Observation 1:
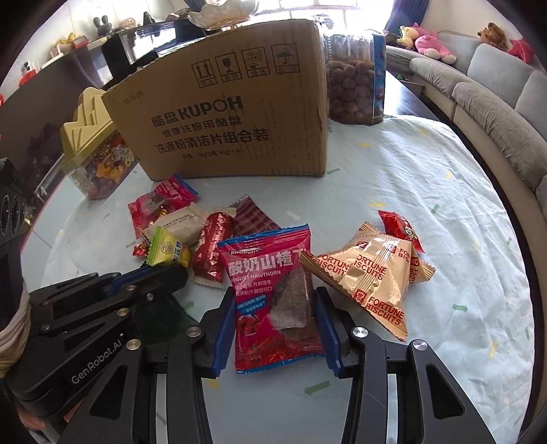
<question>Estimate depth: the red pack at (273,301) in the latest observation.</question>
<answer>104 millimeters</answer>
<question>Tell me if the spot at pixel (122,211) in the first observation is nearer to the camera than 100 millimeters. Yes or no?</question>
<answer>No</answer>
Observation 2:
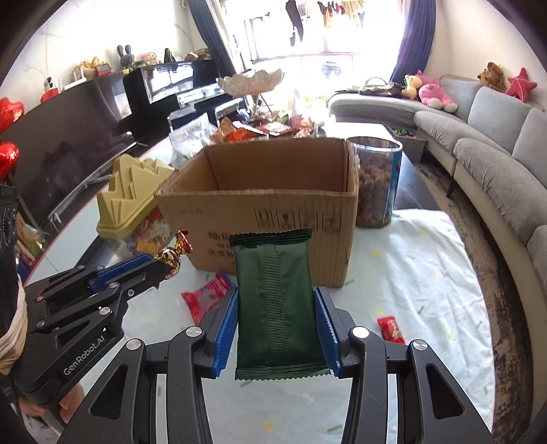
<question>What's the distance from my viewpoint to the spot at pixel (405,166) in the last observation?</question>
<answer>500 millimeters</answer>
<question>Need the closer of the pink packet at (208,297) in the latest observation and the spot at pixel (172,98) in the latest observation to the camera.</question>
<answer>The pink packet at (208,297) in the latest observation</answer>
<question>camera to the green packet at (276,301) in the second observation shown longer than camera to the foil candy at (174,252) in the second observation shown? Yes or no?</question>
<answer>No</answer>
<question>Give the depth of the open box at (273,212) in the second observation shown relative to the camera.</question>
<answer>195 millimeters</answer>
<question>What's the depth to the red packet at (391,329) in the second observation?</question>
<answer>197 millimeters</answer>
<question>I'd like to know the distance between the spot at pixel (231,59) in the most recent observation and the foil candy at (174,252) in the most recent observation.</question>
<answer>2745 millimeters</answer>
